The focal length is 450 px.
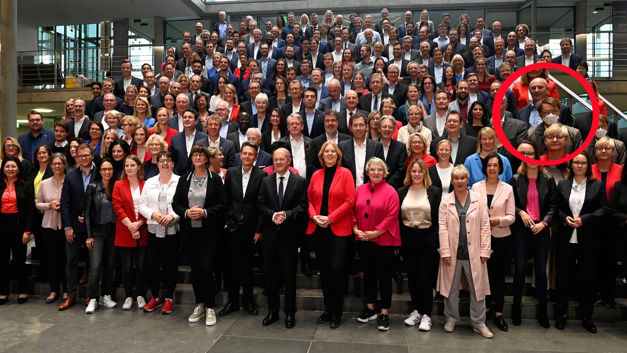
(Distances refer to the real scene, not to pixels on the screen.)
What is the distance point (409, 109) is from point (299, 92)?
5.87 ft

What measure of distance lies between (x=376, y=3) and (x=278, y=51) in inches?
286

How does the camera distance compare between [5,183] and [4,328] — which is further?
[5,183]

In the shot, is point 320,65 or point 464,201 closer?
point 464,201

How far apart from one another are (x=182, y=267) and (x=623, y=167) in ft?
18.2

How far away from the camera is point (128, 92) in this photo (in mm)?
7777

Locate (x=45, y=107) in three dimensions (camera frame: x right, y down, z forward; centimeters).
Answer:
(-862, -221, 1456)

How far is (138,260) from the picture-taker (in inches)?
216

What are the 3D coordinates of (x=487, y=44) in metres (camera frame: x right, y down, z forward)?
(4.00, -3.03, 10.41)

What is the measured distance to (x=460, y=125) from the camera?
5758mm

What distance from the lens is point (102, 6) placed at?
50.7ft

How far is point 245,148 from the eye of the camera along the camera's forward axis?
5.21 meters

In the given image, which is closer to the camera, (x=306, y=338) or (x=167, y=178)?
(x=306, y=338)

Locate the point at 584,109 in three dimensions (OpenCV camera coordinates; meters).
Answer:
(4.37, -1.09, 7.31)

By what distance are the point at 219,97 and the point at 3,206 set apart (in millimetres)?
3804

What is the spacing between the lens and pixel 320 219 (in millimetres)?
4855

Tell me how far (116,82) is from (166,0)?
740 centimetres

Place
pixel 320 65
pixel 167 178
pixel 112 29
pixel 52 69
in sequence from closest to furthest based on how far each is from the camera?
pixel 167 178 < pixel 320 65 < pixel 52 69 < pixel 112 29

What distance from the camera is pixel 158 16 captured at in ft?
55.2

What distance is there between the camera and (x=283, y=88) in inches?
300

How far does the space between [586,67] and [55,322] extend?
9.23m

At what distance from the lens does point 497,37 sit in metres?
10.6

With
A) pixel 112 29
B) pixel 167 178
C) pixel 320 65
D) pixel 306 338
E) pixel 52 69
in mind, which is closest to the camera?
pixel 306 338
